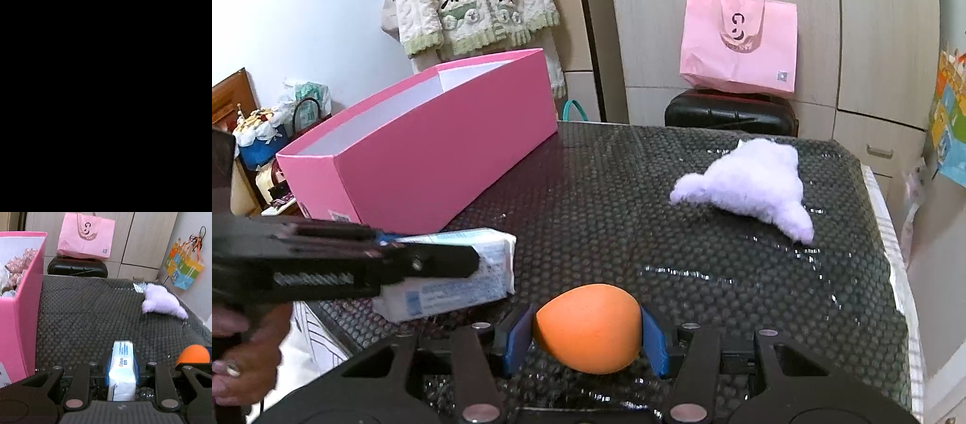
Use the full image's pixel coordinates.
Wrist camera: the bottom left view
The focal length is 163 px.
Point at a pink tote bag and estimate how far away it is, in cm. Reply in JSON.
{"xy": [86, 238], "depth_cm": 84.0}
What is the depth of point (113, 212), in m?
0.893
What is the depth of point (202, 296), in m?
0.838
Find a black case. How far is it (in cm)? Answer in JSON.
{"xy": [77, 268], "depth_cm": 85.0}
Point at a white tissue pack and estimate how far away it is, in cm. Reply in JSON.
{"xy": [122, 371], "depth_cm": 10.3}
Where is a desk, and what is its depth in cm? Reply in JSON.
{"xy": [86, 319], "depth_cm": 26.4}
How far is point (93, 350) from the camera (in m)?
0.212
